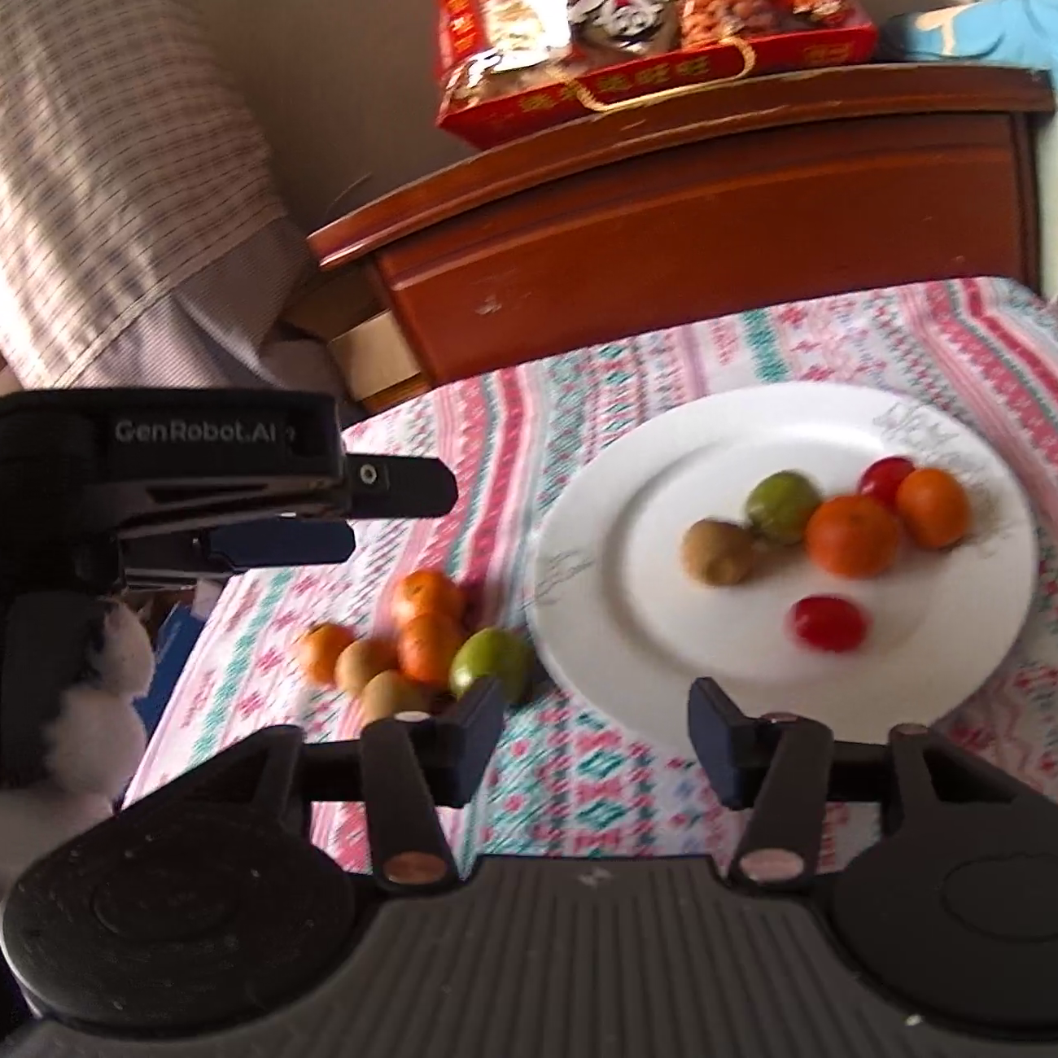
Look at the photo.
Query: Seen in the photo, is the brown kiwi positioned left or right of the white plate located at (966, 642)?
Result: left
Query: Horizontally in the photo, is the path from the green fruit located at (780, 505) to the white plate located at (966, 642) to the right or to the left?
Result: right
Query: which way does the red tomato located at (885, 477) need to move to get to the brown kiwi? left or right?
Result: left
